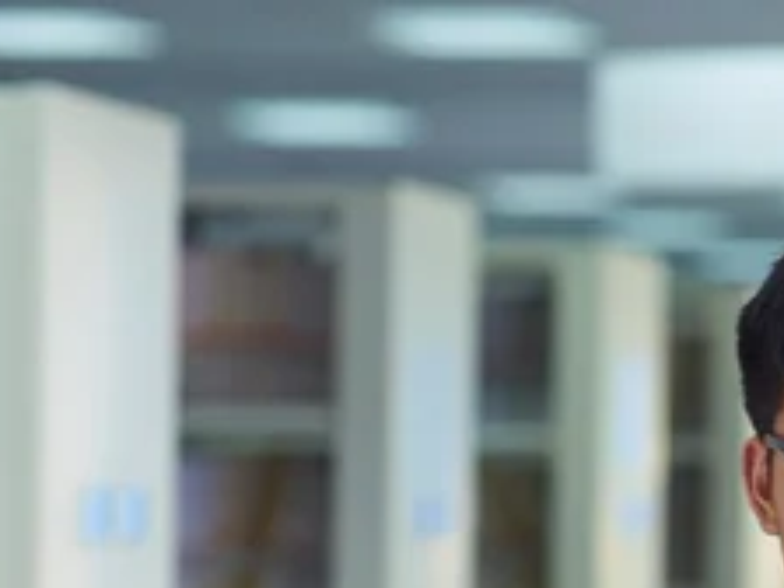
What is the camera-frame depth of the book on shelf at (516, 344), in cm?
749.6
